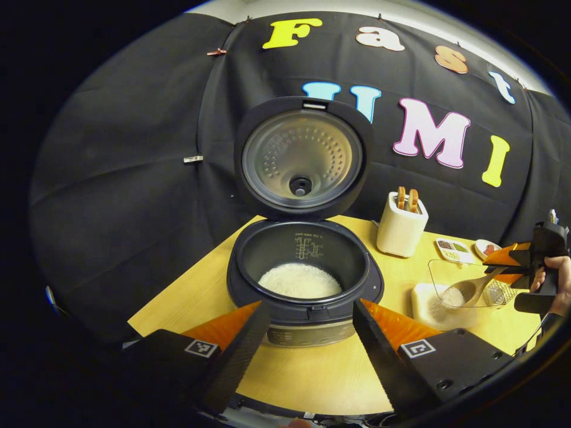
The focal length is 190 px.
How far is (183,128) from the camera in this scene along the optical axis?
2.378 ft

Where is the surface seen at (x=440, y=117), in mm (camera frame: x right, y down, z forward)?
(641, -487, 508)

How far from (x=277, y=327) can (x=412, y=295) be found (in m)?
0.342

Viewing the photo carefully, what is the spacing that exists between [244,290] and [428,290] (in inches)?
16.34

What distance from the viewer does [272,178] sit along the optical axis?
0.351 m

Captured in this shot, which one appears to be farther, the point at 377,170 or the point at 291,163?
the point at 377,170

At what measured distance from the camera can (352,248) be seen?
327 mm

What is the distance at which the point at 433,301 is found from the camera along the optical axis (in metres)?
0.287

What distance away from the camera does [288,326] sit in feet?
0.608

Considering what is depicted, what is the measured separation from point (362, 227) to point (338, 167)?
0.453m

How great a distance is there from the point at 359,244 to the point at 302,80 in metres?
0.839

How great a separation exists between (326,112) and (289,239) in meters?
0.290

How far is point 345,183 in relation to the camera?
0.354m

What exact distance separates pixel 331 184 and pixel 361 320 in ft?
0.975

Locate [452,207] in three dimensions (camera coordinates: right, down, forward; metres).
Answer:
(0.763, -0.040, 0.628)

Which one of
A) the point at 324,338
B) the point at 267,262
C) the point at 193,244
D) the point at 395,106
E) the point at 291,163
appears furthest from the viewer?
the point at 193,244

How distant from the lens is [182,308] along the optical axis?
0.328 m

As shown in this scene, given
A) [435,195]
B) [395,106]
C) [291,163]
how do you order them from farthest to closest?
[435,195] > [395,106] > [291,163]

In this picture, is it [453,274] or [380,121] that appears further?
[380,121]

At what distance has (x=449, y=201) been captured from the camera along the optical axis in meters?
0.628

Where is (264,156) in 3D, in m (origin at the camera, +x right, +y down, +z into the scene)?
(-0.039, -0.114, 0.316)

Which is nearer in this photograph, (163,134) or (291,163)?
(291,163)

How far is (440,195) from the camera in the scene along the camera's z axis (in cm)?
63.9
